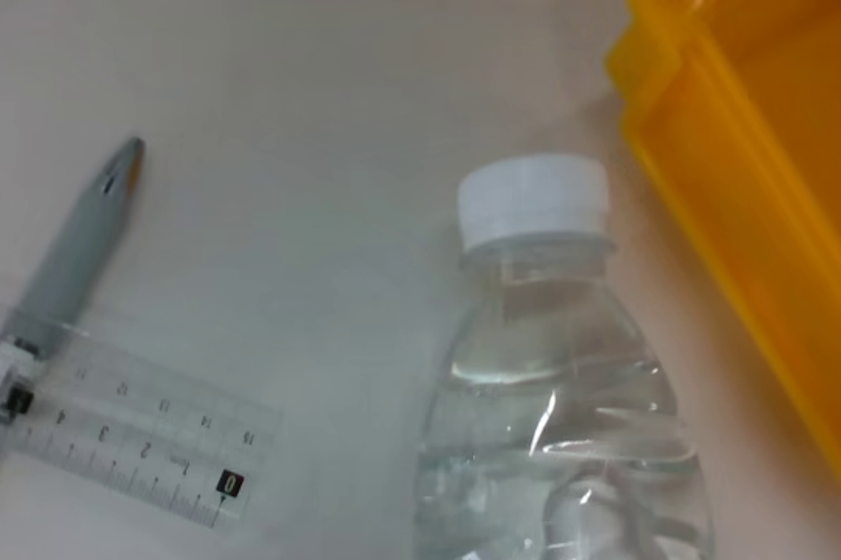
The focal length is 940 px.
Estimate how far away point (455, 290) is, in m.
0.230
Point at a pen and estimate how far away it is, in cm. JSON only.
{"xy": [56, 287], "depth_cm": 21.5}
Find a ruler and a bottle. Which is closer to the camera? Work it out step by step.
Ruler: at (87, 411), depth ≈ 21.3 cm
Bottle: at (560, 512), depth ≈ 18.1 cm
Comparison: 18.1 < 21.3
Closer: bottle
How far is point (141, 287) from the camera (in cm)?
22.3
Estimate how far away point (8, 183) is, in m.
0.224
